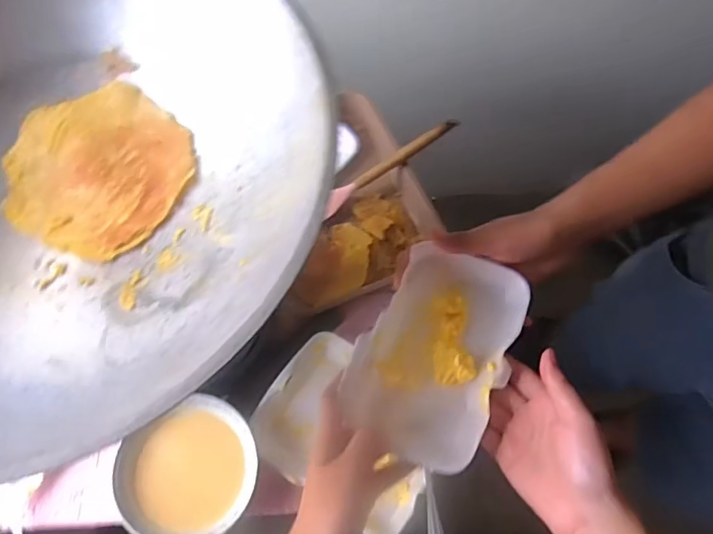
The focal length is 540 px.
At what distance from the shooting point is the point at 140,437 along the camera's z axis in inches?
25.99

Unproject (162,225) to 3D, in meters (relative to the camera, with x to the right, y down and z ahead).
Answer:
(-0.169, -0.036, 0.471)

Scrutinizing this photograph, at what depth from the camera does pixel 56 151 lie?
49.4cm

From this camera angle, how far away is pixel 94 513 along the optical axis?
2.320ft

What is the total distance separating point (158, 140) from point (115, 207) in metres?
0.07

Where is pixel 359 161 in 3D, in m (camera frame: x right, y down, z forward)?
(0.006, -0.179, 0.922)

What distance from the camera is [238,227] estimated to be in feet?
1.45

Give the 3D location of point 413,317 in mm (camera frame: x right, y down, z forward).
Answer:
(49, 44, 470)

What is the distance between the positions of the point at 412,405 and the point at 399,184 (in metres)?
0.49

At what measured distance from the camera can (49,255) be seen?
464mm

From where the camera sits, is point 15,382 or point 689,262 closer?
point 15,382

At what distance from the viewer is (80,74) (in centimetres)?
51.1

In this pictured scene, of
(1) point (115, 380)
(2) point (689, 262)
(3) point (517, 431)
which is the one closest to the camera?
(1) point (115, 380)

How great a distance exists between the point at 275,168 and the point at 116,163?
0.534 ft

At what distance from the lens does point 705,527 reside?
1.48 metres

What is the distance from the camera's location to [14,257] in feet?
1.50

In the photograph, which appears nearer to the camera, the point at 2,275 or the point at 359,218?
the point at 2,275

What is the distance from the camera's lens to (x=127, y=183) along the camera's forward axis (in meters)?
0.48

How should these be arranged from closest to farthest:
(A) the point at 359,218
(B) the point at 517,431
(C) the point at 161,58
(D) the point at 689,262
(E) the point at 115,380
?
1. (E) the point at 115,380
2. (B) the point at 517,431
3. (C) the point at 161,58
4. (D) the point at 689,262
5. (A) the point at 359,218

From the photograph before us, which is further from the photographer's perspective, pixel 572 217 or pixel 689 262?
pixel 689 262

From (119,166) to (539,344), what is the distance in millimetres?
1017

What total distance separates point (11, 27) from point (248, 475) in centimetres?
53.0

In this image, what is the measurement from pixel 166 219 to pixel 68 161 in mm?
112
